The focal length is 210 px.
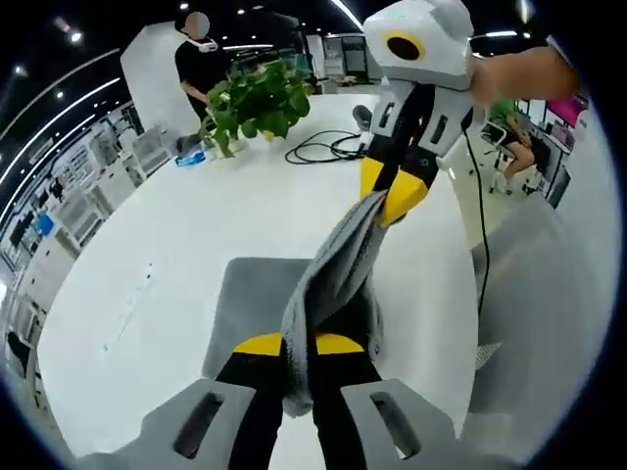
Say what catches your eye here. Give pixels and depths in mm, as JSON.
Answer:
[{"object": "towel", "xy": [338, 264], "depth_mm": 121}]

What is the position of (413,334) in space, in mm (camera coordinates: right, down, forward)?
(138, 124, 223)

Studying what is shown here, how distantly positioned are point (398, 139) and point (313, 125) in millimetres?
756

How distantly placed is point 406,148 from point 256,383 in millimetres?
193

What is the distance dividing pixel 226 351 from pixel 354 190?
38.9 cm

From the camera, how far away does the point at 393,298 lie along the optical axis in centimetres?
26.3

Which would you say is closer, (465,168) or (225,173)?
(225,173)

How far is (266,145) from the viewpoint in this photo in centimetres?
69.0

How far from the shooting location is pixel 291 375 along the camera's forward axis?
0.269ft

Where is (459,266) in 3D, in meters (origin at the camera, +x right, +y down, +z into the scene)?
(0.252, 0.046, 0.273)

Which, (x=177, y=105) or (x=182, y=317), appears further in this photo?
(x=177, y=105)

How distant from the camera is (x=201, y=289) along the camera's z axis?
0.31 m

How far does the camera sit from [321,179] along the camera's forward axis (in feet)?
1.58

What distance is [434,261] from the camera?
0.29 meters

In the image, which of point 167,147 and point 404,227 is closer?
point 404,227

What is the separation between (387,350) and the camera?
8.52 inches

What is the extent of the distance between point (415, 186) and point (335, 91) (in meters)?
3.54

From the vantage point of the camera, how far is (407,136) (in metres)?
0.15
